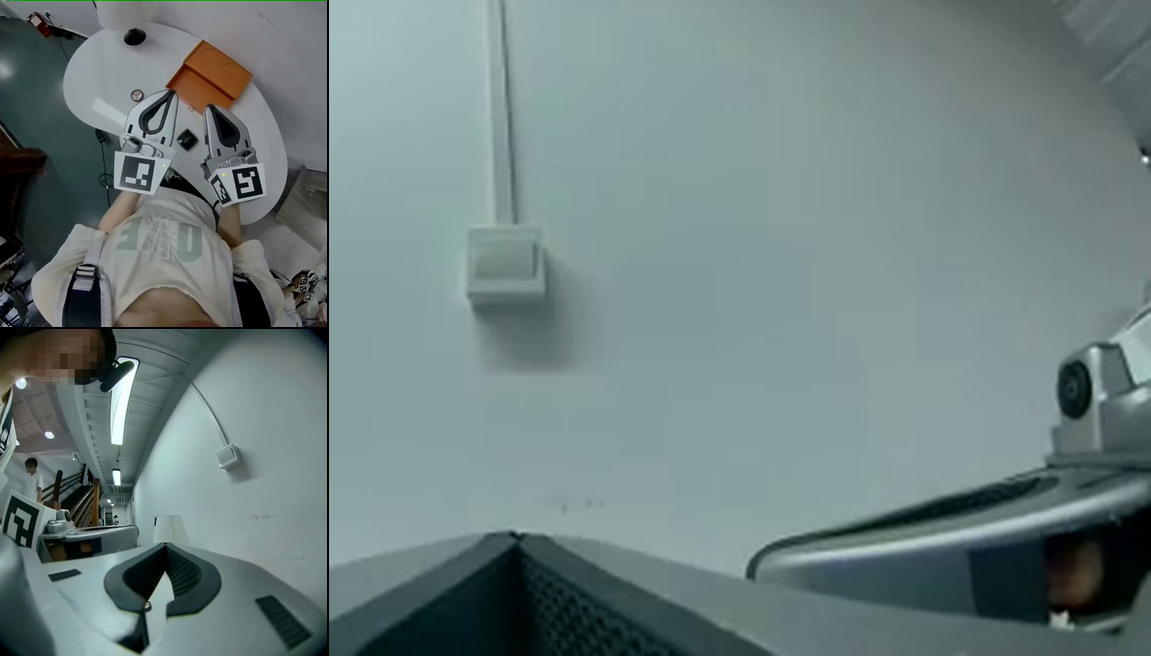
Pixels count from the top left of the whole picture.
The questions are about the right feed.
The spot at pixel x=926, y=99 and the white wall at pixel x=521, y=82 sit about 772 mm from each other.
Out of the spot at pixel x=534, y=316 and the spot at pixel x=926, y=99, closest to the camera is the spot at pixel x=534, y=316.
The direct distance between the spot at pixel x=543, y=241 and the spot at pixel x=666, y=84 works out to 336 mm.
In camera coordinates, the white wall at pixel x=521, y=82 has a depth of 568 mm.
The spot at pixel x=666, y=84 appears at a camera distance of 670 mm.
